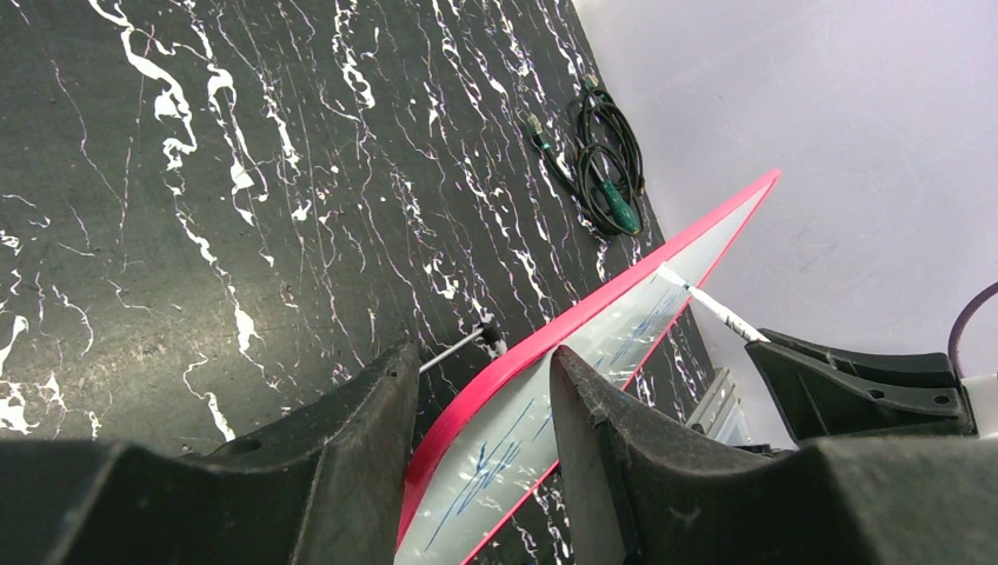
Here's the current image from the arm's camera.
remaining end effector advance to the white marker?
13.0 centimetres along the approach axis.
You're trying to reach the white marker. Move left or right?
Right, as far as I can tell.
